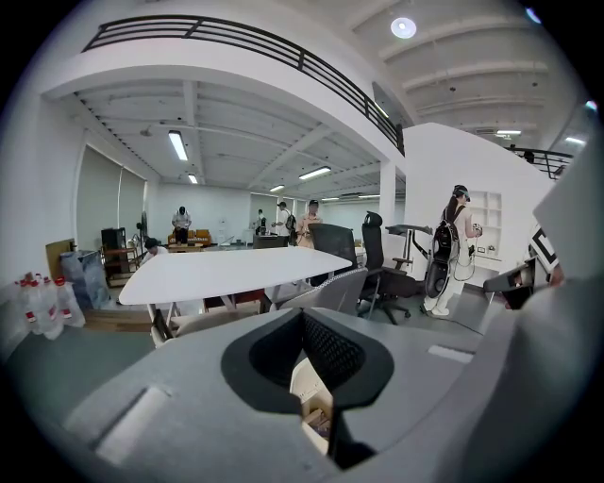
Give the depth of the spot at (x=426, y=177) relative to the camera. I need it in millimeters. Estimated at 2529 millimeters.
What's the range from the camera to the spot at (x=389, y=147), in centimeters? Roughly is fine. 240 centimeters, roughly.
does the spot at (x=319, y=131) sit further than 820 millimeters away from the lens Yes.
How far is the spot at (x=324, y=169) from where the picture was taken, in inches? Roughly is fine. Roughly 128 inches from the viewpoint.
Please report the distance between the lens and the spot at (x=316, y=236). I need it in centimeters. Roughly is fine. The spot at (x=316, y=236) sits about 121 centimeters away.
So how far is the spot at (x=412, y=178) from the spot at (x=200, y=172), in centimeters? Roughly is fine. Looks like 596 centimeters.
